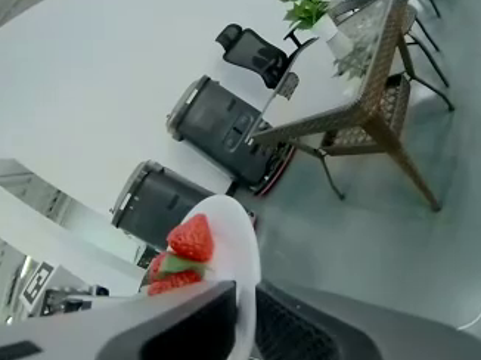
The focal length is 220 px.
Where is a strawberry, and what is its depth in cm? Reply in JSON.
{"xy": [191, 241], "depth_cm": 13.7}
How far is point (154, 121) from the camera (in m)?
2.107
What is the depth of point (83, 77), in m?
1.862
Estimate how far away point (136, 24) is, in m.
1.936
